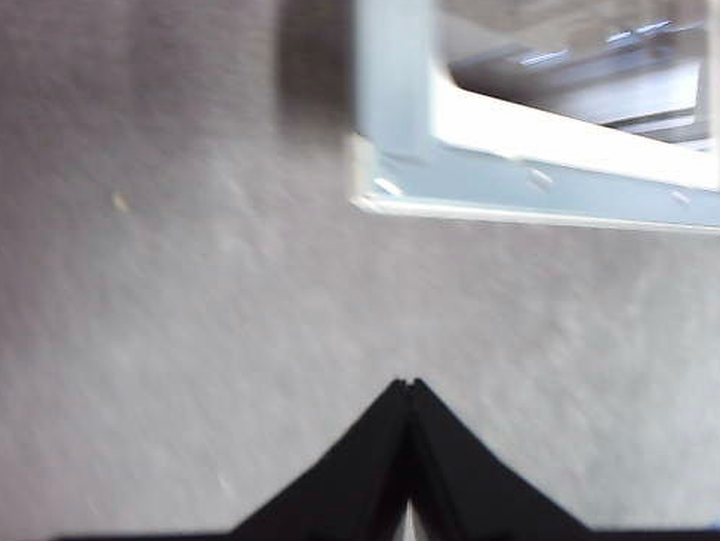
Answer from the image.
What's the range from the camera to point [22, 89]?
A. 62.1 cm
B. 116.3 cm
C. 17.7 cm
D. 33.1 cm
C. 17.7 cm
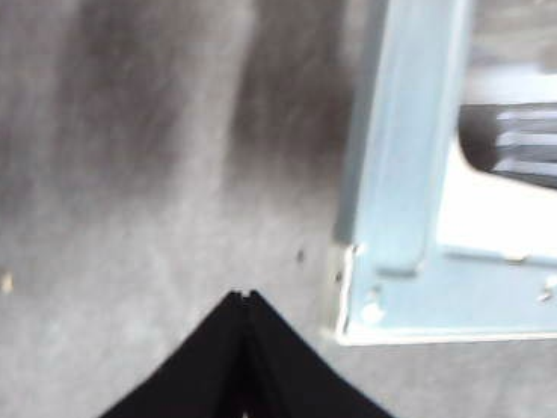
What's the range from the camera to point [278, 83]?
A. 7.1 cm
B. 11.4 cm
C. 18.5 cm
C. 18.5 cm
